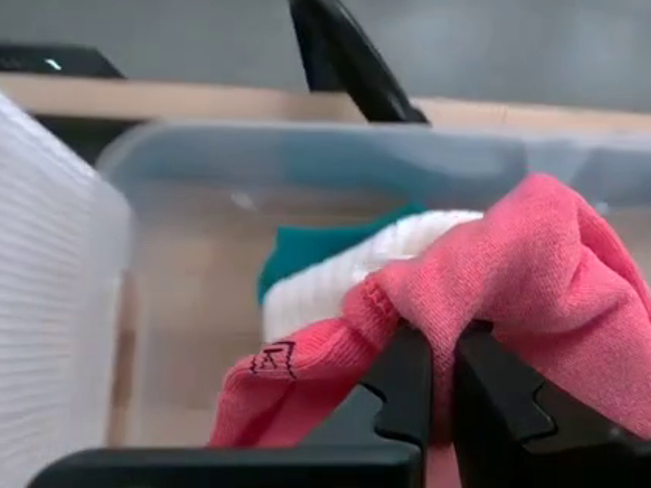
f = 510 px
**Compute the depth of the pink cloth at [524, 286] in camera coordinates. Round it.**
10 centimetres

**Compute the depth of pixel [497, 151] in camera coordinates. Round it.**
20 centimetres

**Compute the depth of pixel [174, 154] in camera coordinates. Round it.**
22 centimetres

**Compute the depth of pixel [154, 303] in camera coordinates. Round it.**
23 centimetres

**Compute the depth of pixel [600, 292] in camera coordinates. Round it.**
10 centimetres

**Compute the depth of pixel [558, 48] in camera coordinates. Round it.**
113 centimetres

